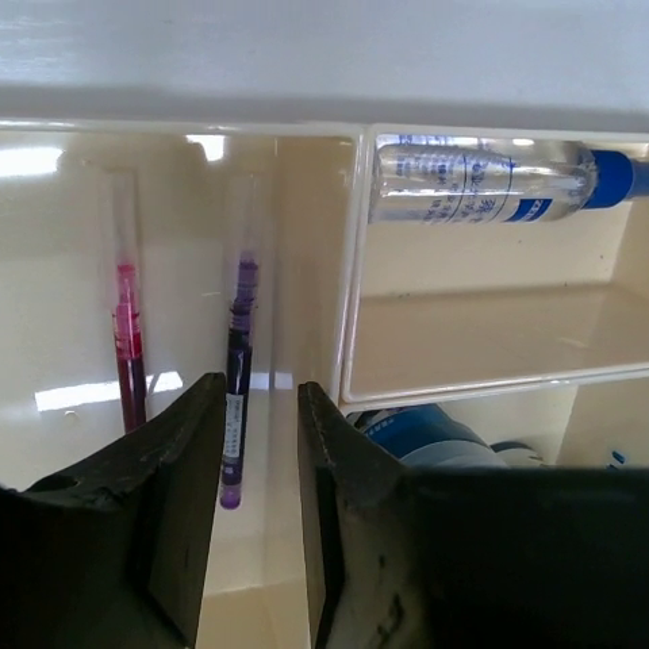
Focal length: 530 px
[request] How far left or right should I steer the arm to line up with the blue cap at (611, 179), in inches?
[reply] Right 5.0 inches.
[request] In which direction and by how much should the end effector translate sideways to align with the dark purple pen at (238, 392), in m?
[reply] Left 0.011 meters.
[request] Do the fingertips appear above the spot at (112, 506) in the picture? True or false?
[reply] True.
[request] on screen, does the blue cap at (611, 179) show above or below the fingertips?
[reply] Above.
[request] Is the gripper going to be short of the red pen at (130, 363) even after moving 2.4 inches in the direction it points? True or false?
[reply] False.
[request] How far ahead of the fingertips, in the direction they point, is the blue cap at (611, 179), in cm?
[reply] 8.5 centimeters.
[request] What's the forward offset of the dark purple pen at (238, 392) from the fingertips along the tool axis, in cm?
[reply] 3.3 centimeters.
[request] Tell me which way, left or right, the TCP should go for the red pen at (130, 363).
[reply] Left.
